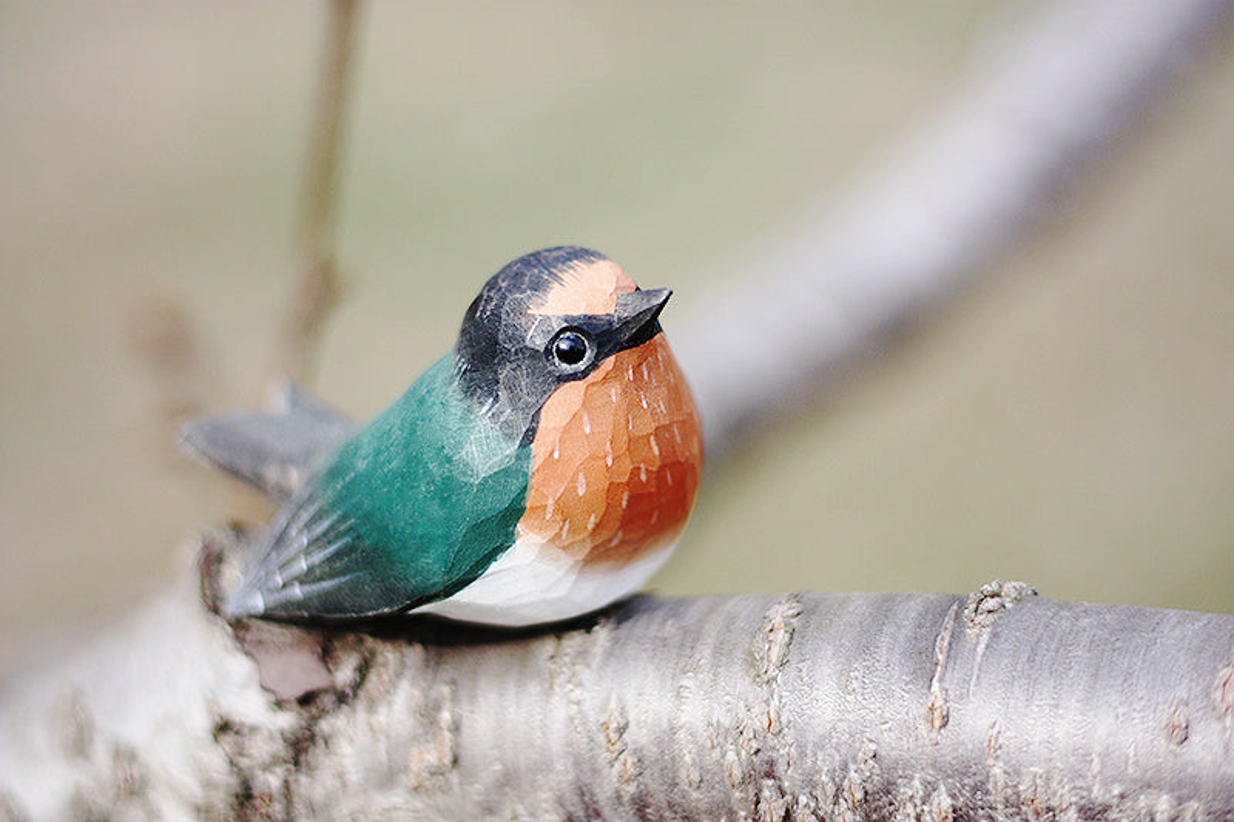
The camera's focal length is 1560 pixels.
how wide the bird figurine at column 486, row 464 is? Answer in millimetres.
Approximately 41 mm.
What's the camera's distance to the bird figurine at column 486, row 464? Answer in millimetres.
Roughly 223 mm from the viewpoint.
